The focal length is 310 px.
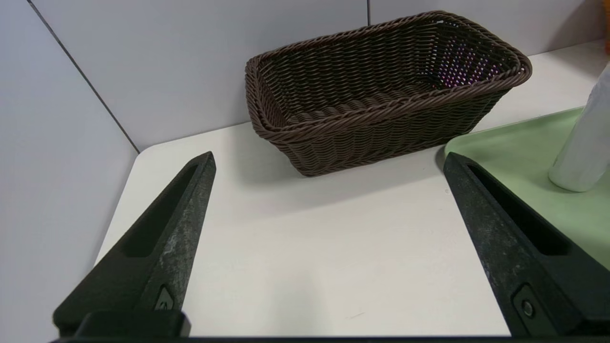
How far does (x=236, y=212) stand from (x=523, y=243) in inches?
12.79

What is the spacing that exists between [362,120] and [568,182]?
0.213 m

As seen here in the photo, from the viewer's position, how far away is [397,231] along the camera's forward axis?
31.0 cm

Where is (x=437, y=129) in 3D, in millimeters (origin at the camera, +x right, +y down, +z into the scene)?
(157, -45, 353)

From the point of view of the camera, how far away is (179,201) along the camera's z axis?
3.55 inches

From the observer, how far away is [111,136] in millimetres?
458

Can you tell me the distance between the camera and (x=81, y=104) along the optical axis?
40.4 centimetres

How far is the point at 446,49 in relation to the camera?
427mm

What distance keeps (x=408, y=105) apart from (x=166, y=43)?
0.326 m

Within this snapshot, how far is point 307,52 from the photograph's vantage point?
1.421 ft

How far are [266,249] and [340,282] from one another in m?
0.087

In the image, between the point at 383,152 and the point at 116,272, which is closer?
the point at 116,272

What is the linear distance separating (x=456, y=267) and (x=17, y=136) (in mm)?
441

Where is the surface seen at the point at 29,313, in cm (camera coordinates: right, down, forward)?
(-24.8, 13.2, 27.8)

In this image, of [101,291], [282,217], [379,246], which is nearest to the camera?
[101,291]

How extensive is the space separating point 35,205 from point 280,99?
31.4cm

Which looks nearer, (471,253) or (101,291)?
(101,291)

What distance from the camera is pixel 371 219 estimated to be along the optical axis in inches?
12.84

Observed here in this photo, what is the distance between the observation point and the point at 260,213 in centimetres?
36.1

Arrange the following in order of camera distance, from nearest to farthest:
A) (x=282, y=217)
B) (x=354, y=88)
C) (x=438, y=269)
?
(x=438, y=269)
(x=282, y=217)
(x=354, y=88)

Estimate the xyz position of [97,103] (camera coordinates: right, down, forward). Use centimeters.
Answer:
(-29.5, -9.5, 44.0)

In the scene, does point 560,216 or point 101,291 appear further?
point 560,216

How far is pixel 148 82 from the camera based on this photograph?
442 mm
